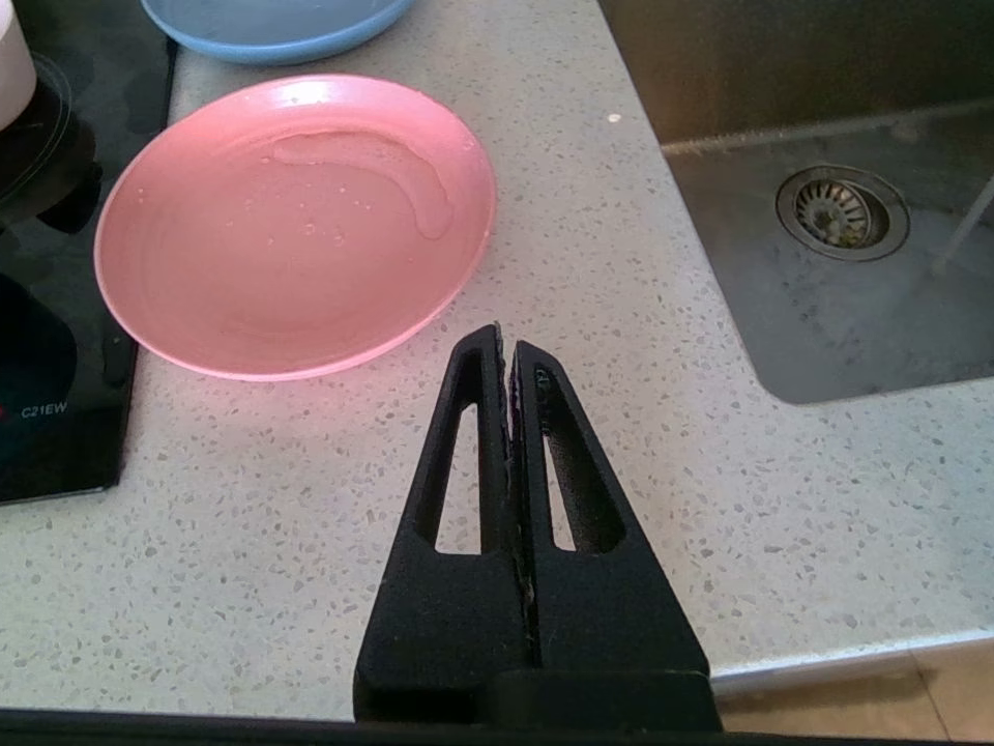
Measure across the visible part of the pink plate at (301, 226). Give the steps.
Physical size ~ 19.8 cm
Opposite edges: (99, 277), (493, 178)
Size in pixels = sqrt((493 - 99)**2 + (277 - 178)**2) = 406 px
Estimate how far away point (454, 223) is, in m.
0.34
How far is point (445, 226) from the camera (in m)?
0.34
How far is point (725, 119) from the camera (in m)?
0.66
